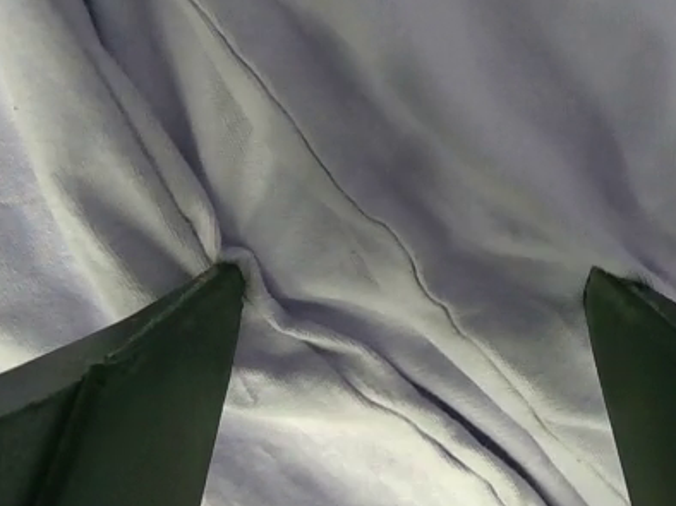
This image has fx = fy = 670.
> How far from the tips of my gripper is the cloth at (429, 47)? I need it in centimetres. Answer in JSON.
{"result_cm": 5}
